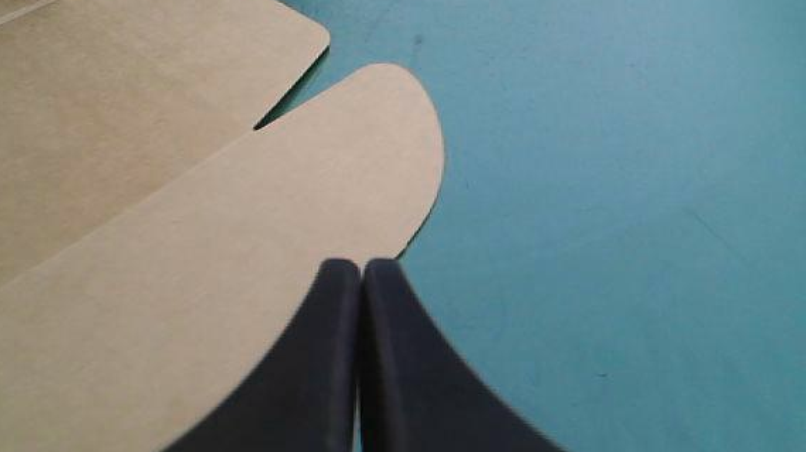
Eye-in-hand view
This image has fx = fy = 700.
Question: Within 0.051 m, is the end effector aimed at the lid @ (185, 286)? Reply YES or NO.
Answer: NO

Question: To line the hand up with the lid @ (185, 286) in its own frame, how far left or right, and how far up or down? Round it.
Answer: Left by 0.06 m, down by 0.07 m.

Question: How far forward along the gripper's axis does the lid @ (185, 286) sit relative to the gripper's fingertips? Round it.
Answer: About 0.12 m.

